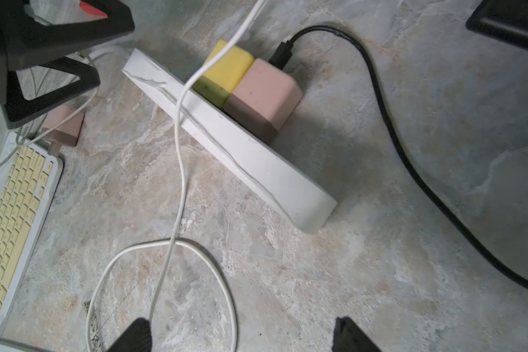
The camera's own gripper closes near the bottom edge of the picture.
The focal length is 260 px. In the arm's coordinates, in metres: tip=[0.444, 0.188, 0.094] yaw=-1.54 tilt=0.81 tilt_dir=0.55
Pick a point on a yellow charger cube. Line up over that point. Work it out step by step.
Yellow charger cube: pixel (217, 83)
Where the gripper would land: (303, 293)
Gap right in the image ≈ -0.055 m
Gap up in the image ≈ 0.145 m
Image right, in the arm's axes = (cos(yaw), sin(yaw)) = (cos(-1.54), sin(-1.54)) = (0.031, -1.000)
Image up, in the arm's axes = (-sin(yaw), cos(yaw)) = (1.000, 0.031)
Move = gap right * image right + gap up * image up = -0.055 * (0.031, -1.000) + 0.145 * (1.000, 0.031) = (0.143, 0.059) m
Target = tip + move = (0.444, 0.188) + (0.143, 0.059) = (0.587, 0.247) m
Distance to move = sqrt(0.143^2 + 0.059^2) = 0.155 m
Lined up to begin with (within 0.02 m)? 0.155 >= 0.02, so no
